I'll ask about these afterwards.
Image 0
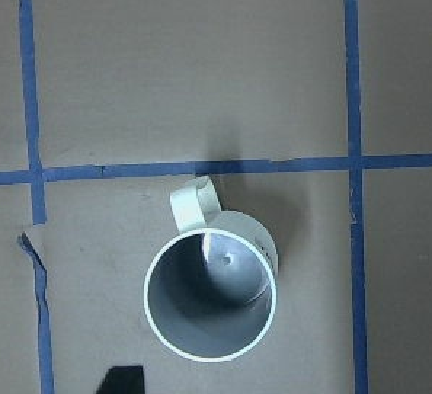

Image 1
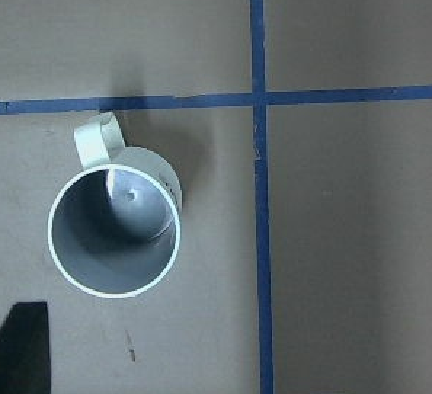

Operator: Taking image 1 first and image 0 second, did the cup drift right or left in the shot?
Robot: right
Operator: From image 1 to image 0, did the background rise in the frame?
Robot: no
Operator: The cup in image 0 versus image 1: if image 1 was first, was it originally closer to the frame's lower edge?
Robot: no
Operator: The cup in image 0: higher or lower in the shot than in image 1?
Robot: lower
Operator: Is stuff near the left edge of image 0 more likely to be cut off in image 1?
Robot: yes
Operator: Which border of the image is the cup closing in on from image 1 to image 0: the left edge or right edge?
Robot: right edge
